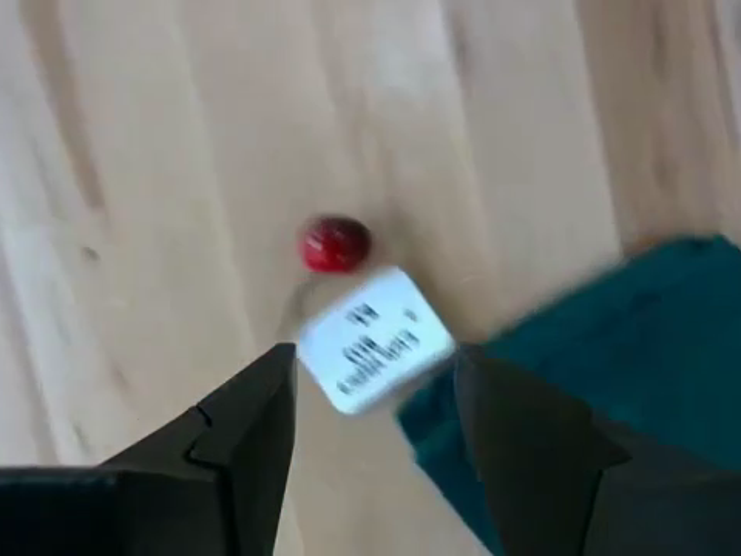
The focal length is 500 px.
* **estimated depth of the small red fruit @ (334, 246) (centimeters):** 16
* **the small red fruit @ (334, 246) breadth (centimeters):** 2
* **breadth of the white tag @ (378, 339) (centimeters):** 5
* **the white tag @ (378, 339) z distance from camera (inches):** 7
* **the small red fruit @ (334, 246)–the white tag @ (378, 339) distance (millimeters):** 40
